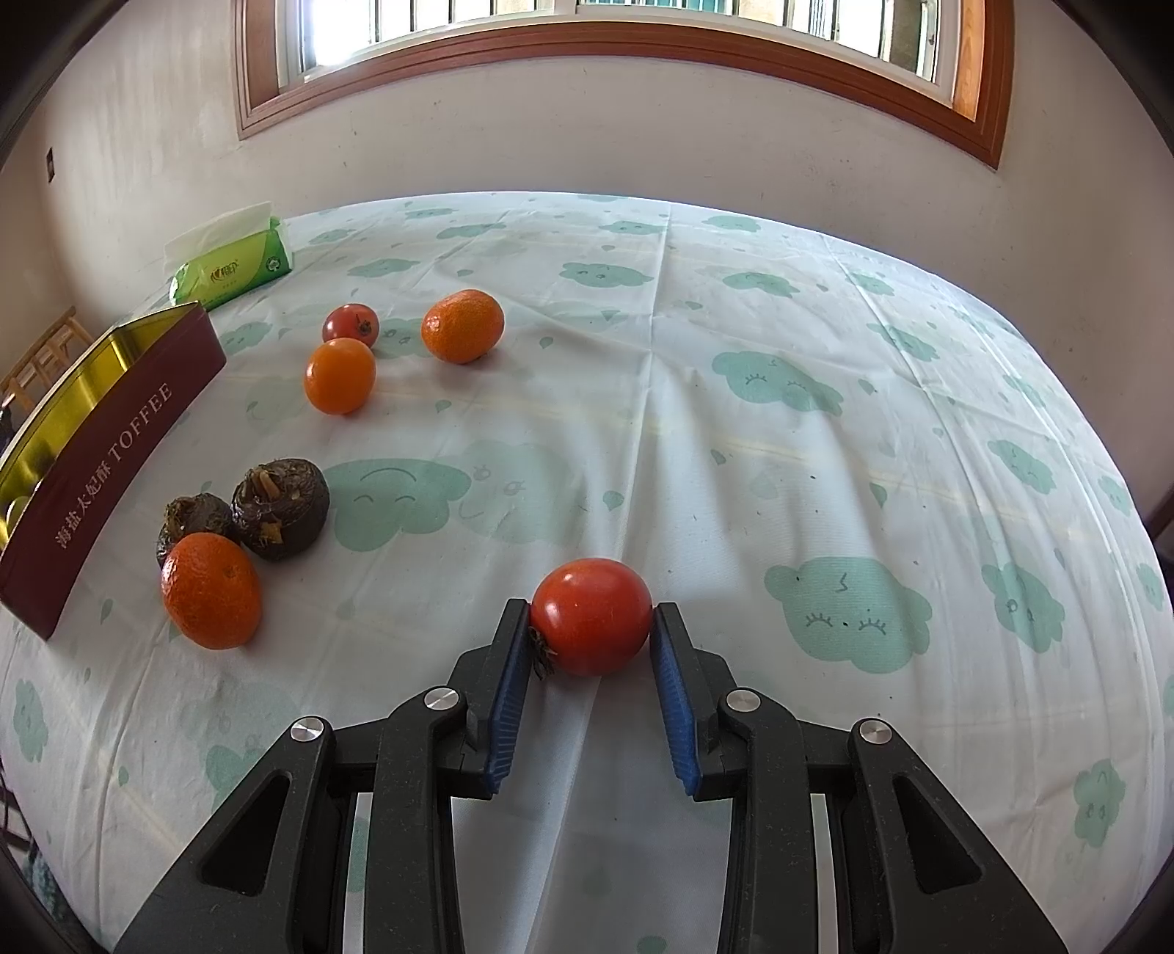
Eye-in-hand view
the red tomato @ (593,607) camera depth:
10.6 cm.
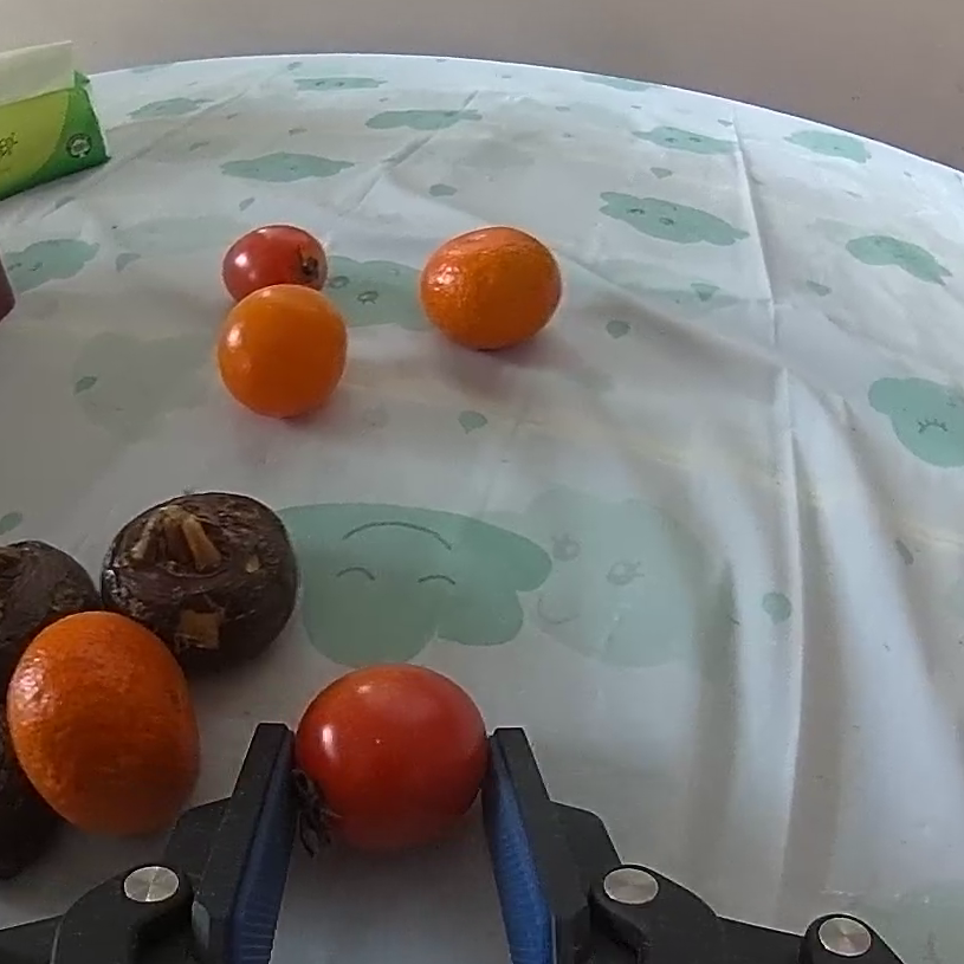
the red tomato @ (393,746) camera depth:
10.5 cm.
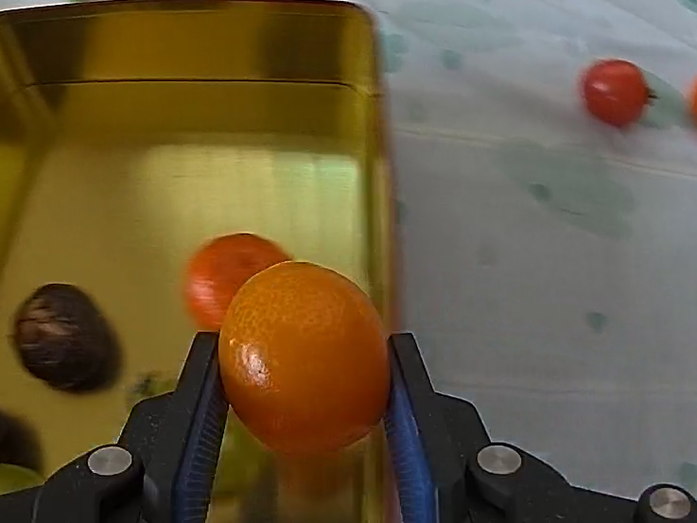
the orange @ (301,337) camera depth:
10.4 cm.
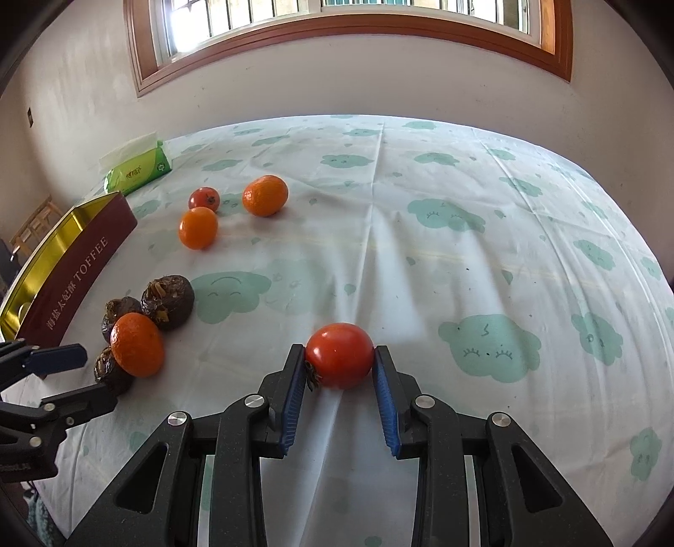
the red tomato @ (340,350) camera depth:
10.6 cm.
